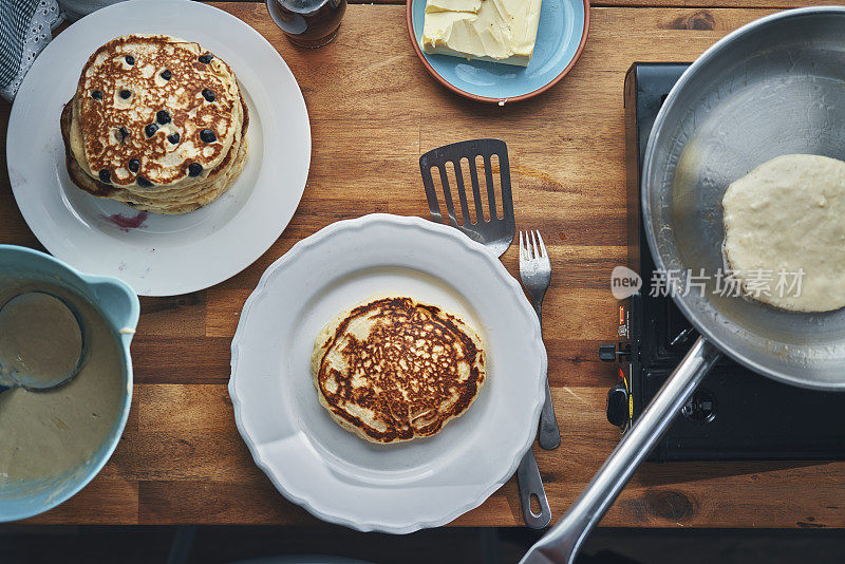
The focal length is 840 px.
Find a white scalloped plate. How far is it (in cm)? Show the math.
Pixel: (343, 454)
Edges: (353, 220), (413, 530)
Span in the image = √((413 − 353)² + (530 − 220)²) = 316 px
Real span ≈ 27.0 cm
Distance = focal length × real span ÷ span in the image = 840 × 27.0 ÷ 316 = 71.8 cm
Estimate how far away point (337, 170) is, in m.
0.756
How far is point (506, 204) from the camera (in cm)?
74.3
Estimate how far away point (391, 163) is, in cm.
75.8
